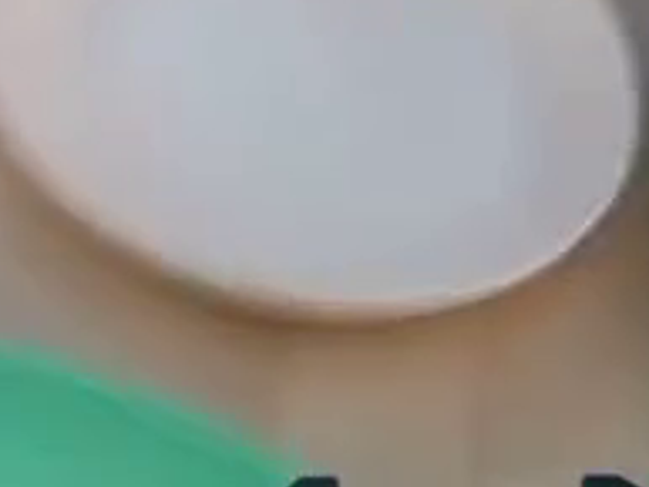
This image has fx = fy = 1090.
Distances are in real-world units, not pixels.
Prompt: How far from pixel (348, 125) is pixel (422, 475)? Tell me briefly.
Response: Estimated: 10.5 cm.

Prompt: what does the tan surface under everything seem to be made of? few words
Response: looks like wood

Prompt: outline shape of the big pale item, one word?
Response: oval

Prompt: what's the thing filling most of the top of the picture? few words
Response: a white plate

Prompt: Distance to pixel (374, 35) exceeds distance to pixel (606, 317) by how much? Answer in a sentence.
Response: Depth difference is 4.4 cm.

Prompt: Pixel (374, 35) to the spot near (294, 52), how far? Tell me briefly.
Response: Close to 2.7 cm.

